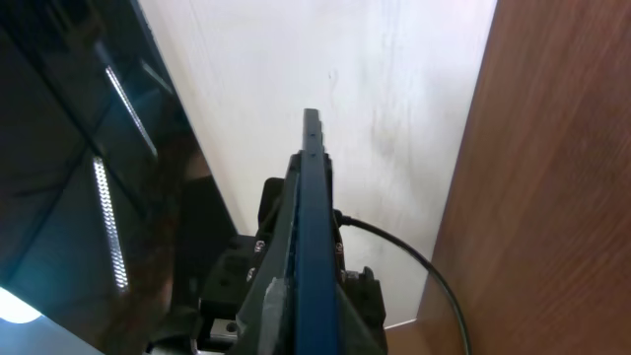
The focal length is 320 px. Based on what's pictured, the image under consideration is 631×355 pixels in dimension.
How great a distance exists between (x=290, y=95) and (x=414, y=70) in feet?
0.538

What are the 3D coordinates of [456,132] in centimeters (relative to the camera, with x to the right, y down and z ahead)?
(22.4, -6.8, 49.6)

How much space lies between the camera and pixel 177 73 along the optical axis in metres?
0.362

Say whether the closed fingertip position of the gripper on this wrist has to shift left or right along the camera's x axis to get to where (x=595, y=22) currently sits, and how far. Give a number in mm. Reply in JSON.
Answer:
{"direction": "right", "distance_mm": 240}

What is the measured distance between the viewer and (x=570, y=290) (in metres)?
0.355

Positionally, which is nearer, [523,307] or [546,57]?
[546,57]

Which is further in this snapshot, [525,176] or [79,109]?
[79,109]

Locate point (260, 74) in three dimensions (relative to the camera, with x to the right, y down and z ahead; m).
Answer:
(-0.061, -0.121, 0.379)

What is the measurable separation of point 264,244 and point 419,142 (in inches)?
14.83

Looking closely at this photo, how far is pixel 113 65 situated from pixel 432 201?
0.924 metres

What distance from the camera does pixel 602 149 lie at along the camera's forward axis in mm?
285

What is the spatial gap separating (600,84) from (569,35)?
5.5cm

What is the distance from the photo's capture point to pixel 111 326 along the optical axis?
1015 mm

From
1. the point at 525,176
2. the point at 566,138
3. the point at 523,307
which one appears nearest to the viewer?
the point at 566,138

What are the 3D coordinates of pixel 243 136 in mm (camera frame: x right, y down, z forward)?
(-94, -53, 431)

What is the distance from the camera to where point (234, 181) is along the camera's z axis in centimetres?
47.9

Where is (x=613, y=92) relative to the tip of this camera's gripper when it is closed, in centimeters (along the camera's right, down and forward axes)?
(25.3, -10.5, 17.1)

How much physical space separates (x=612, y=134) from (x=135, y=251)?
1164mm

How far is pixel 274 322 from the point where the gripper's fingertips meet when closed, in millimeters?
31

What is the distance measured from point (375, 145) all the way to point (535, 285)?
279mm

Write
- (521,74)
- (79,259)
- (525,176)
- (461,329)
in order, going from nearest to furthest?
(521,74), (525,176), (461,329), (79,259)

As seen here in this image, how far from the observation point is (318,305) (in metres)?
0.071

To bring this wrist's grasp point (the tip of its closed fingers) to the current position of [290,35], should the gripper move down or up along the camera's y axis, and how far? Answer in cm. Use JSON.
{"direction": "up", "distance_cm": 19.2}

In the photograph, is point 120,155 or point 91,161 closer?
point 91,161

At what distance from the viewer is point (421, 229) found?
25.60 inches

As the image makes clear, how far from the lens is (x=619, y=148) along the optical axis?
27.1 cm

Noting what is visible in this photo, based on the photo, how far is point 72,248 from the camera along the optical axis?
2.905ft
